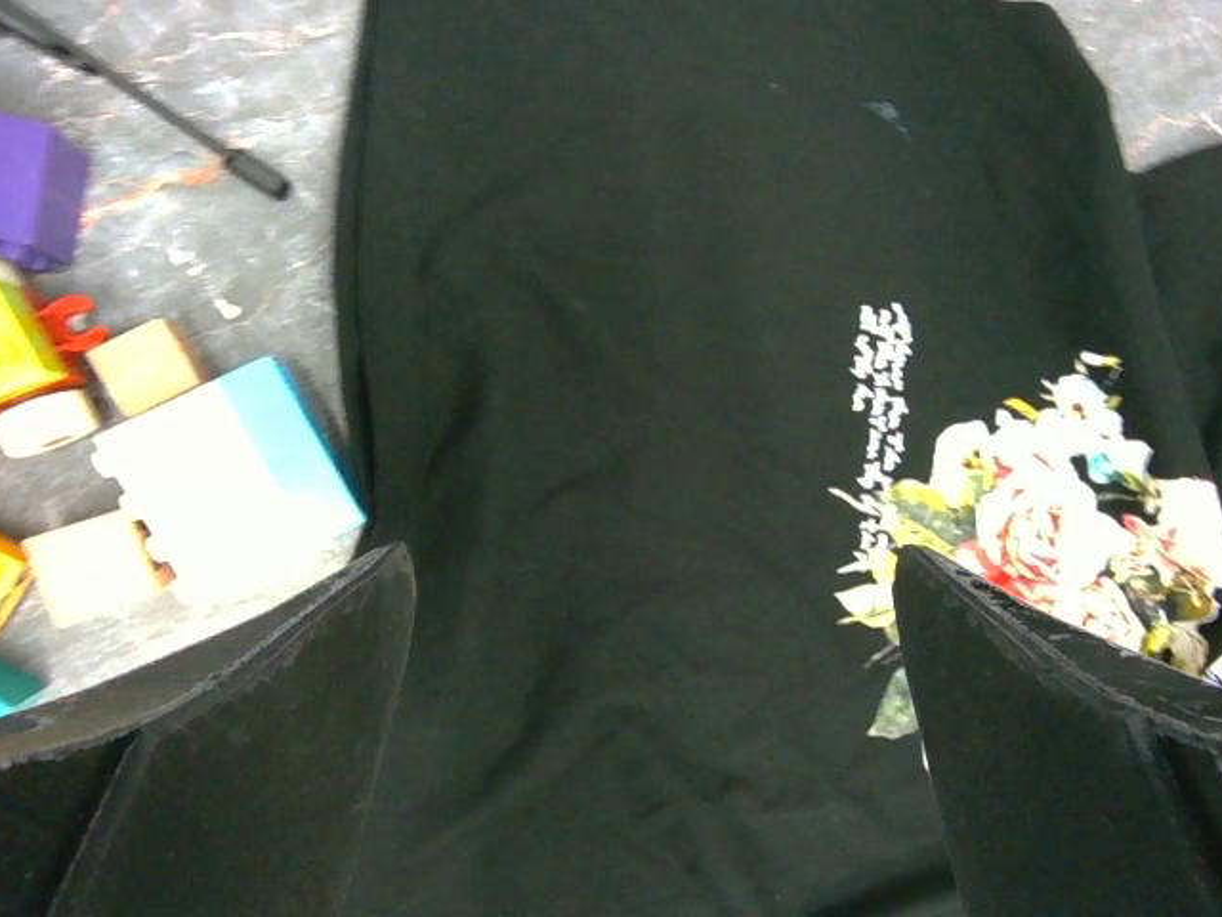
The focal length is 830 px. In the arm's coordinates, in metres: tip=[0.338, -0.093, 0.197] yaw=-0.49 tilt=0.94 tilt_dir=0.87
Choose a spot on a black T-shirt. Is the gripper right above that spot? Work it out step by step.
Black T-shirt: at (783, 310)
Going straight down, the gripper lands at: (535, 521)
Gap right in the image ≈ 0.105 m
Gap up in the image ≈ 0.088 m
Image right, in the arm's axes = (cos(yaw), sin(yaw)) = (cos(-0.49), sin(-0.49)) = (0.882, -0.471)
Image up, in the arm's axes = (-sin(yaw), cos(yaw)) = (0.471, 0.882)
Move = gap right × image right + gap up × image up = 0.105 × (0.882, -0.471) + 0.088 × (0.471, 0.882) = (0.134, 0.028) m
Target = tip + move = (0.338, -0.093) + (0.134, 0.028) = (0.472, -0.065) m
Distance to move = √(0.134² + 0.028²) = 0.137 m
Lined up (within 0.02 m)? 0.137 ≥ 0.02, so no
